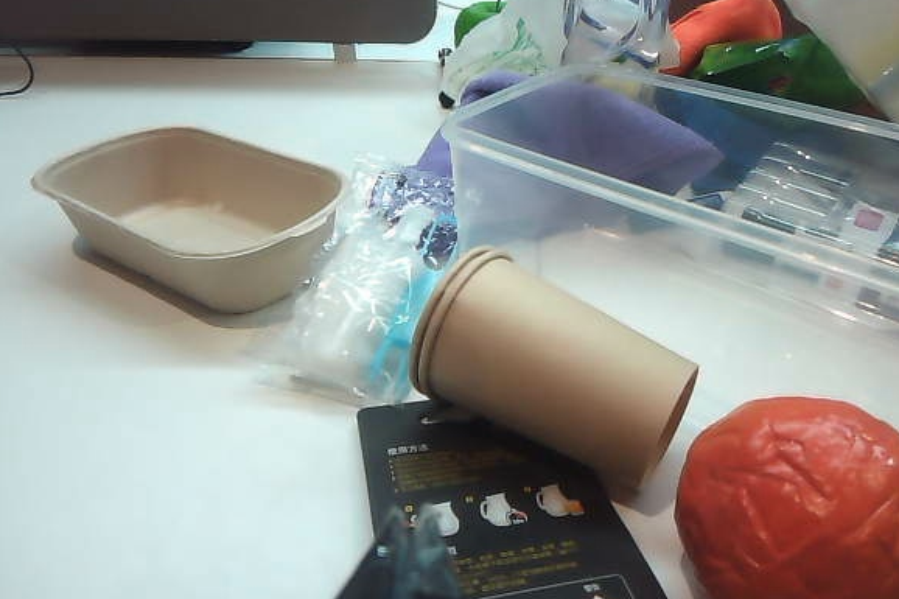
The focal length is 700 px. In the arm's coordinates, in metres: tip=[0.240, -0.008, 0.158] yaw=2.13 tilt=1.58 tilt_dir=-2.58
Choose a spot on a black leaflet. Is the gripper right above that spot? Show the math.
Black leaflet: at (507, 528)
Going straight down, the gripper lands: below the picture
Error right in the picture: about 0.018 m
Error up in the picture: about 0.116 m
Picture right, in the arm's axes = (cos(yaw), sin(yaw)) = (cos(2.13), sin(2.13)) = (-0.531, 0.848)
Picture up, in the arm's axes = (-sin(yaw), cos(yaw)) = (-0.848, -0.531)
Move = error right * picture right + error up * picture up = 0.018 * (-0.531, 0.848) + 0.116 * (-0.848, -0.531) = (-0.108, -0.046) m
Target = tip + move = (0.240, -0.008) + (-0.108, -0.046) = (0.132, -0.054) m
Distance to move = sqrt((-0.108)^2 + (-0.046)^2) = 0.117 m
Lined up (within 0.02 m)? 0.117 >= 0.02, so no
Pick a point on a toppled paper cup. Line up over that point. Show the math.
Toppled paper cup: at (556, 366)
Going straight down, the gripper lands: below the picture
Error right in the picture: about 0.035 m
Error up in the picture: about 0.150 m
Picture right, in the arm's axes = (cos(yaw), sin(yaw)) = (cos(2.13), sin(2.13)) = (-0.531, 0.848)
Picture up, in the arm's axes = (-sin(yaw), cos(yaw)) = (-0.848, -0.531)
Move = error right * picture right + error up * picture up = 0.035 * (-0.531, 0.848) + 0.150 * (-0.848, -0.531) = (-0.146, -0.050) m
Target = tip + move = (0.240, -0.008) + (-0.146, -0.050) = (0.094, -0.058) m
Distance to move = sqrt((-0.146)^2 + (-0.050)^2) = 0.154 m
Lined up to begin with (within 0.02 m)? 0.154 >= 0.02, so no
